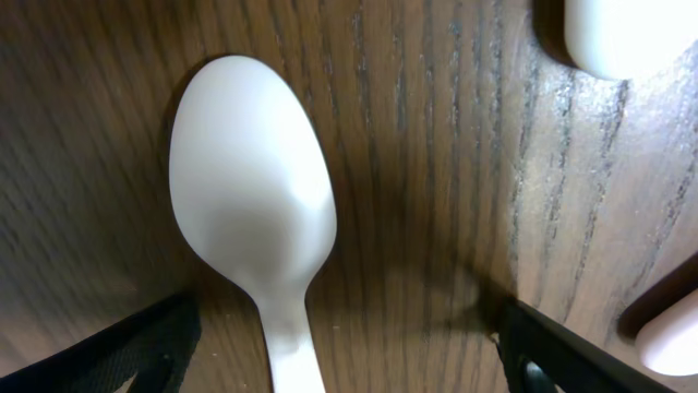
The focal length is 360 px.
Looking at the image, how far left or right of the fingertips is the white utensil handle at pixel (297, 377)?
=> left: 1.5 cm
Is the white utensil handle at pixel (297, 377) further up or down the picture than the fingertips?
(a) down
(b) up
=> a
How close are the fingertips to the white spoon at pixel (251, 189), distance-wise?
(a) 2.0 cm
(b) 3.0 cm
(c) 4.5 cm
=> c
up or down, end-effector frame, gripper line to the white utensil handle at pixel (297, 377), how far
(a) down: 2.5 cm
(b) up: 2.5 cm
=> a
